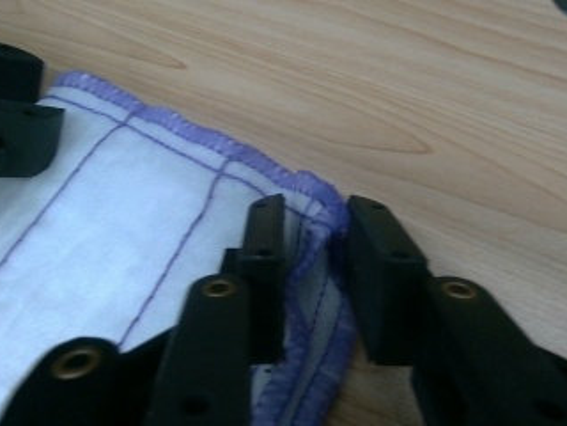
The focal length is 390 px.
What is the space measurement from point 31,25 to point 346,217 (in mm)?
173

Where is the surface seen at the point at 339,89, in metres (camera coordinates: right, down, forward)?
(0.021, -0.045, 0.142)

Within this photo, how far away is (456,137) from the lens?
0.129 metres

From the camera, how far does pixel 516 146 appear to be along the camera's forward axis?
126 millimetres

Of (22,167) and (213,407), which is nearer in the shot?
(213,407)

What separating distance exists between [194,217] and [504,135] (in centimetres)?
10.4

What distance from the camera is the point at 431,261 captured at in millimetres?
111

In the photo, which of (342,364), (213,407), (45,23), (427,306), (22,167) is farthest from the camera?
(45,23)

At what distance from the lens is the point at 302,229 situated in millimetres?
96

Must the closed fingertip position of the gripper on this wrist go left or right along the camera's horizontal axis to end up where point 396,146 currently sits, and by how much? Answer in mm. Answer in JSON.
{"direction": "right", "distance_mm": 31}

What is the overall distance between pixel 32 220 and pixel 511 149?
0.499ft

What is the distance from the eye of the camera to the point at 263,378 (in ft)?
0.266

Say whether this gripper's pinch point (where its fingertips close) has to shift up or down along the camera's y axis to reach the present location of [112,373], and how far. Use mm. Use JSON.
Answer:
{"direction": "down", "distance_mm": 17}

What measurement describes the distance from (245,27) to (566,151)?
0.416 feet

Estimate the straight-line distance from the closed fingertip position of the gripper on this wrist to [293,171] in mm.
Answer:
20

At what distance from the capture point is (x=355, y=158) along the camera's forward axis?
0.128 metres

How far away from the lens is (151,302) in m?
0.088

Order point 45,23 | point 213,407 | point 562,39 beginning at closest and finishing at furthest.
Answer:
point 213,407 < point 562,39 < point 45,23

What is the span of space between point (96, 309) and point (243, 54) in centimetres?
11.1

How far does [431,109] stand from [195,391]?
0.400 feet

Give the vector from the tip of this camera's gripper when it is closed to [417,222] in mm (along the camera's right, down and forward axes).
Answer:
(33, -3, 4)

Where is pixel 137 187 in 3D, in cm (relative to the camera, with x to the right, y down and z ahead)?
(-3.9, -0.7, 10.3)

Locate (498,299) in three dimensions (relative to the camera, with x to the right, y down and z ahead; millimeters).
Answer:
(59, 23, 105)

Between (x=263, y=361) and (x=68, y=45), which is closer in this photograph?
(x=263, y=361)

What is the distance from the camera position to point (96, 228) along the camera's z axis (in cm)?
9.6

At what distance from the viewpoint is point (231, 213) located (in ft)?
0.327
